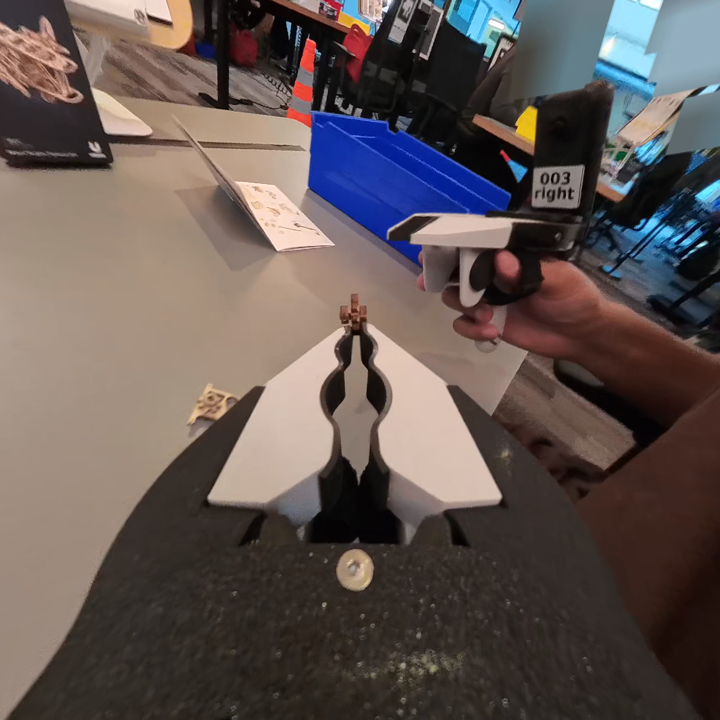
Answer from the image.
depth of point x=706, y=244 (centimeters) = 378.1
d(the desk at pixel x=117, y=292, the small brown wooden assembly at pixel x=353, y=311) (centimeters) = 23.0
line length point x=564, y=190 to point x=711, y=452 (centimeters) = 21.0
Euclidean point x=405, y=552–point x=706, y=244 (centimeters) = 590.3
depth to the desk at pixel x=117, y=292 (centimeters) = 25.1
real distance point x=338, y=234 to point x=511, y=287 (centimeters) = 29.3
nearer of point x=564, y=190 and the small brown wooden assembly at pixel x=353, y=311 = small brown wooden assembly at pixel x=353, y=311
